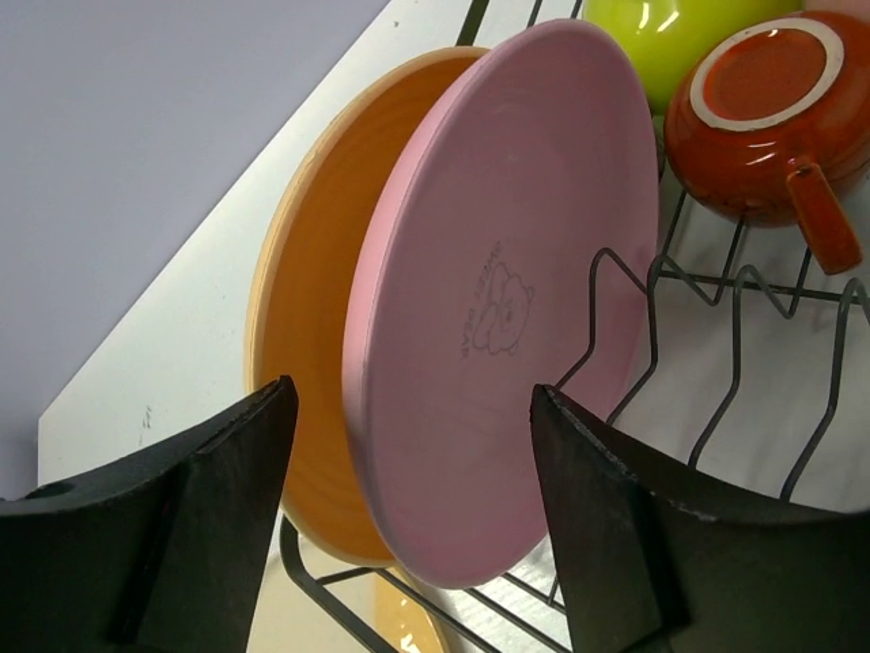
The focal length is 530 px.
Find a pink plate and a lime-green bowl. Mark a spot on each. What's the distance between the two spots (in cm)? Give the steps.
Pink plate: pixel (526, 173), depth ≈ 17.6 cm
Lime-green bowl: pixel (666, 34), depth ≈ 25.1 cm
Offset in the image plane ≈ 12.0 cm
Depth offset = 25.1 - 17.6 = 7.5 cm
Distance = √(offset in the image plane² + depth offset²) = √(12.0² + 7.5²) = 14.2 cm
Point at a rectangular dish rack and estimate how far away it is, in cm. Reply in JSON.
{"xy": [711, 289], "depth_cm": 26.3}
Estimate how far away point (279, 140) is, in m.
0.565
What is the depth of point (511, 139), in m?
0.162
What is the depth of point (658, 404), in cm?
26.6
